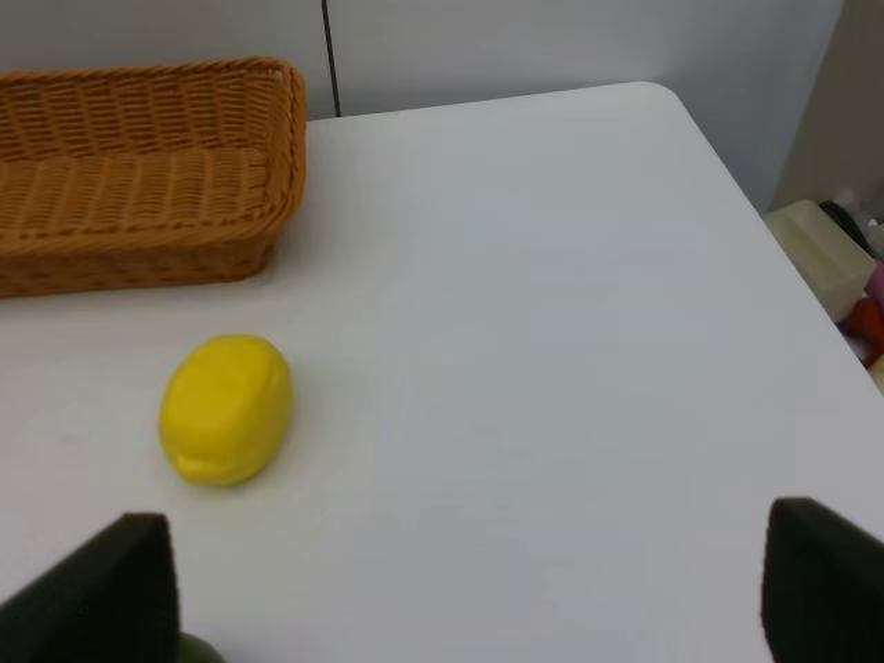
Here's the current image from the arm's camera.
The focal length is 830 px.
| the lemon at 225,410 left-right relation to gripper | left |
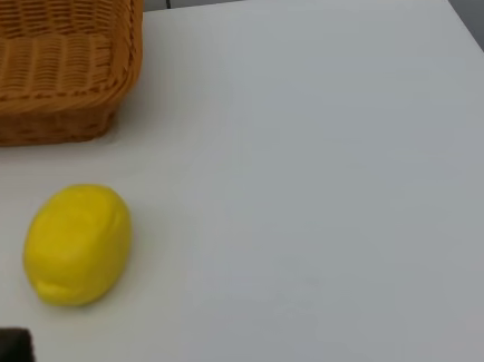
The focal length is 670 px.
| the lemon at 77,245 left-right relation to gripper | left |
